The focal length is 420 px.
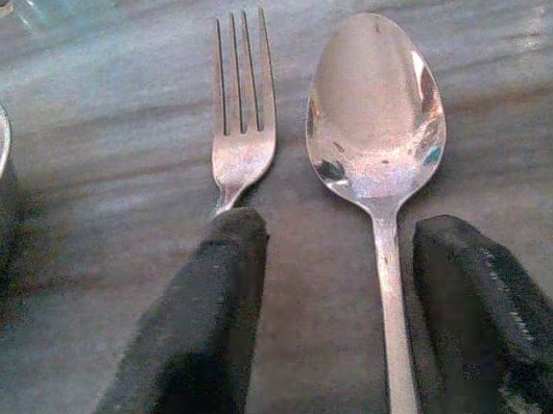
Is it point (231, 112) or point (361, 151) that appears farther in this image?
point (231, 112)

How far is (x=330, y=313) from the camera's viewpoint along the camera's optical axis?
0.101 metres

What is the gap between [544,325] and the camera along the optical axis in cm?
6.0

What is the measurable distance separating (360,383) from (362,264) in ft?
0.096

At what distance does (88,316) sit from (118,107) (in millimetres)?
102

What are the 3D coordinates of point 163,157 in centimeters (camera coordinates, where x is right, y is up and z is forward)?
(-4.1, 1.8, 15.6)

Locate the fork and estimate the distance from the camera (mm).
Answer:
[243,119], 153 mm

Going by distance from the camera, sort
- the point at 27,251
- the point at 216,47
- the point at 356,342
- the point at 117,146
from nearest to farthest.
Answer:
the point at 356,342 < the point at 27,251 < the point at 117,146 < the point at 216,47

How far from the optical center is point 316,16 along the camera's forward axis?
190mm

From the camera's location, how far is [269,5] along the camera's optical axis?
0.688ft

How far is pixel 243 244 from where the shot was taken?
3.41 inches

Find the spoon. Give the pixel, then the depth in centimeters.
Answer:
(375, 108), 13.1 centimeters

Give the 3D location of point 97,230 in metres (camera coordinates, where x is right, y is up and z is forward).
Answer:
(-0.059, -0.008, 0.141)

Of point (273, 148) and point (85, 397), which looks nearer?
point (85, 397)

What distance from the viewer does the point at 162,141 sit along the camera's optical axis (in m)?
0.163

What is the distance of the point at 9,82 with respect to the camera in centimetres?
24.0

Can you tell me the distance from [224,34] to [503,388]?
0.620 feet

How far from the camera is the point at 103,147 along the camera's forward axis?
17.2cm

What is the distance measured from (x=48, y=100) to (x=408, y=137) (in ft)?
0.583
